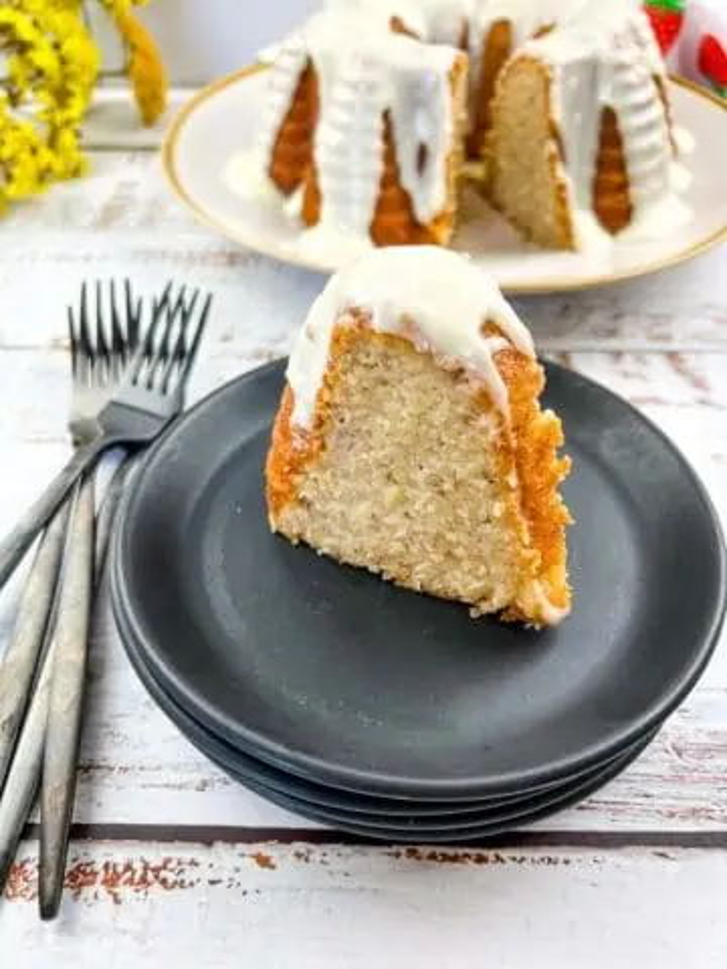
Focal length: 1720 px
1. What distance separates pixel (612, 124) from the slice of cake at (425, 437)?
Approx. 21.5 centimetres.
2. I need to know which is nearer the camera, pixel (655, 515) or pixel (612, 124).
Pixel (655, 515).
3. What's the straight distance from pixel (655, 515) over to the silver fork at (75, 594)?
Approx. 15.7 centimetres.
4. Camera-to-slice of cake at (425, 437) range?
Approx. 45.2 centimetres.
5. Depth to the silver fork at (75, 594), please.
Approx. 45.4 centimetres.
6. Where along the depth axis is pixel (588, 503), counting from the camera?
Approx. 47.5 centimetres.
